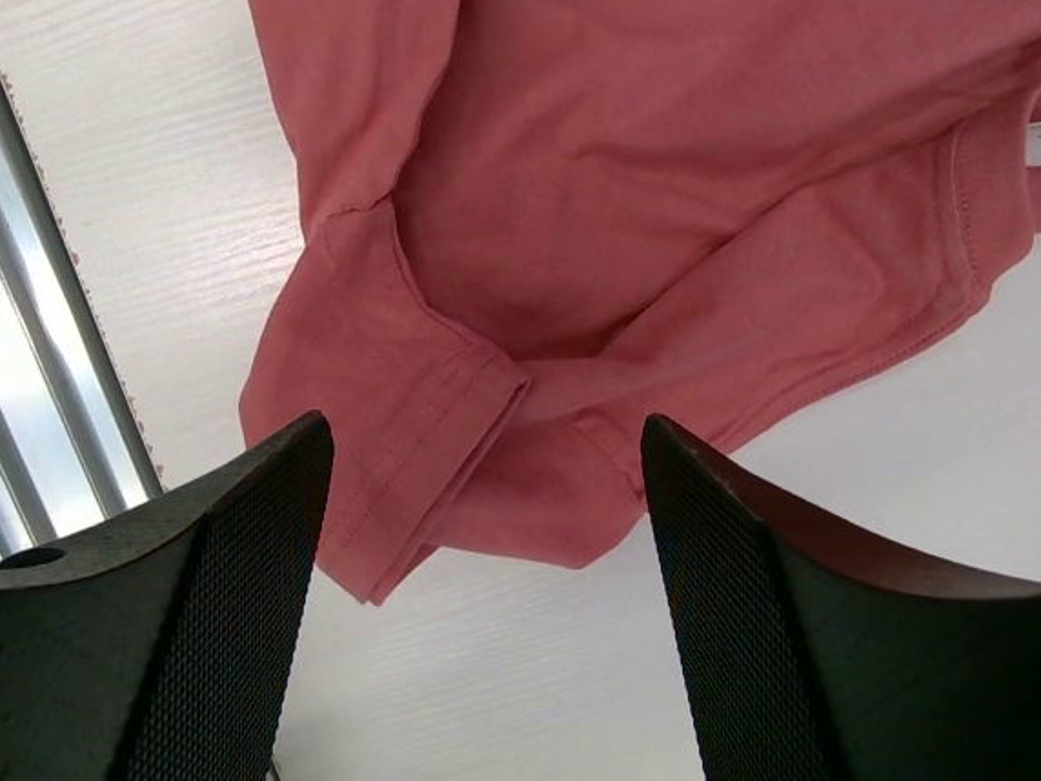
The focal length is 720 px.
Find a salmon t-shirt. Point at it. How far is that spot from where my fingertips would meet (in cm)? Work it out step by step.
Where the fingertips would meet: at (482, 429), depth ≈ 14.9 cm
Salmon t-shirt: at (681, 162), depth ≈ 25.1 cm
Forward = object depth − fingertip depth = 25.1 − 14.9 = 10.2 cm
Right of the fingertips ≈ 6.8 cm
Down from the fingertips ≈ -8.2 cm
Distance = √(forward² + right² + down²) = √(10.2² + 6.8² + (-8.2)²) = 14.7 cm
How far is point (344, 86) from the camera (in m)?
0.231
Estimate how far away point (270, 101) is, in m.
0.250
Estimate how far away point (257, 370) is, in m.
0.231
